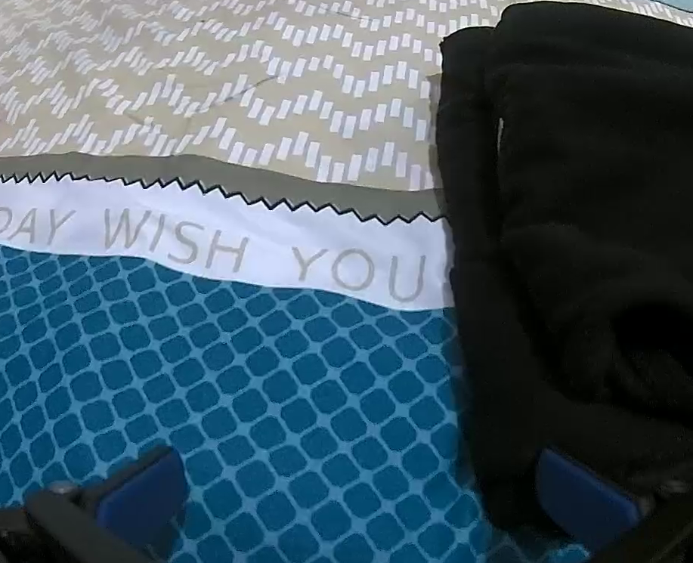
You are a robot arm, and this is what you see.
Depth-wise, which is further back, point column 183, row 107 or the black pants located at column 679, row 224? Point column 183, row 107
I need the actual distance from the black pants located at column 679, row 224 to point column 60, row 509, not the on-screen one. I need it in cm. No need to be exact. 18 cm
Pick the farther one: the patterned bedspread located at column 218, row 74 or point column 273, row 168. The patterned bedspread located at column 218, row 74
Is point column 632, row 163 at less than 7.5 cm from the camera? (yes/no) No
How far into the scene is point column 145, row 131, counting from the camera (cm)? No need to be exact. 27 cm
checking depth order, point column 496, row 95 or point column 567, row 363 nearer the camera? Point column 567, row 363
Straight-line distance, the patterned bedspread located at column 218, row 74 to point column 632, row 163 (cm)? No need to be exact. 22 cm
Tell me the distance between the camera and point column 60, row 509. I need it in cm. No need to be exact. 8 cm
